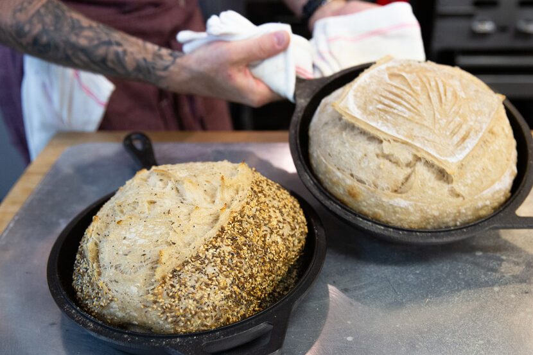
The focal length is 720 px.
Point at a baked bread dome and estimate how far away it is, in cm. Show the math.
Position in the image: (188, 248)
Edge pixels: (72, 282), (302, 211)
Apparent size = sqrt((302 - 72)**2 + (282 - 211)**2) = 241 px
Actual size ~ 22.5 cm
Distance = focal length * actual size / apparent size = 720 * 22.5 / 241 = 67.2 cm
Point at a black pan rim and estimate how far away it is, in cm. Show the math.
Position in the image: (235, 326)
Edge pixels: (54, 299), (318, 272)
Apparent size = sqrt((318 - 54)**2 + (299 - 272)**2) = 265 px
Actual size ~ 24.4 cm
Distance = focal length * actual size / apparent size = 720 * 24.4 / 265 = 66.3 cm
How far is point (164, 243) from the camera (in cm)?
66.6
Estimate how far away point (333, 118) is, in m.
0.779
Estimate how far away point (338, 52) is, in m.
0.904
